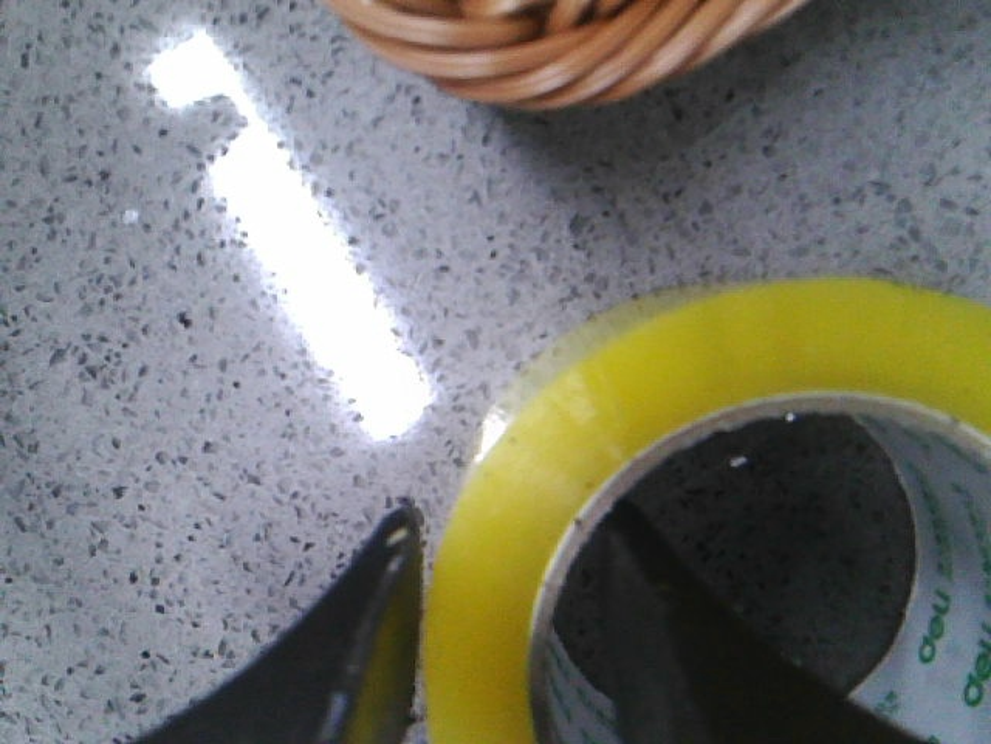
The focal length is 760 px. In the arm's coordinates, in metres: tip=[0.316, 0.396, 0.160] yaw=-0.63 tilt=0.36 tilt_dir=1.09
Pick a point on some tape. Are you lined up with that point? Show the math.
Tape: pixel (666, 363)
Going straight down, the gripper lands at: (505, 562)
Error right in the picture: about 0.022 m
Error up in the picture: about 0.030 m
Picture right, in the arm's axes = (cos(yaw), sin(yaw)) = (cos(-0.63), sin(-0.63)) = (0.808, -0.589)
Picture up, in the arm's axes = (-sin(yaw), cos(yaw)) = (0.589, 0.808)
Move = error right * picture right + error up * picture up = 0.022 * (0.808, -0.589) + 0.030 * (0.589, 0.808) = (0.035, 0.011) m
Target = tip + move = (0.316, 0.396) + (0.035, 0.011) = (0.351, 0.407) m
Distance to move = sqrt(0.035^2 + 0.011^2) = 0.037 m
Lined up (within 0.02 m)? 0.037 >= 0.02, so no
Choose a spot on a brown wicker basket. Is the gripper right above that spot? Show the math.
Brown wicker basket: pixel (511, 53)
Going straight down, the gripper lands at: (505, 562)
Error right in the picture: about 0.004 m
Error up in the picture: about 0.065 m
Picture right, in the arm's axes = (cos(yaw), sin(yaw)) = (cos(-0.63), sin(-0.63)) = (0.808, -0.589)
Picture up, in the arm's axes = (-sin(yaw), cos(yaw)) = (0.589, 0.808)
Move = error right * picture right + error up * picture up = 0.004 * (0.808, -0.589) + 0.065 * (0.589, 0.808) = (0.042, 0.050) m
Target = tip + move = (0.316, 0.396) + (0.042, 0.050) = (0.358, 0.446) m
Distance to move = sqrt(0.042^2 + 0.050^2) = 0.065 m
Lined up (within 0.02 m)? 0.065 >= 0.02, so no
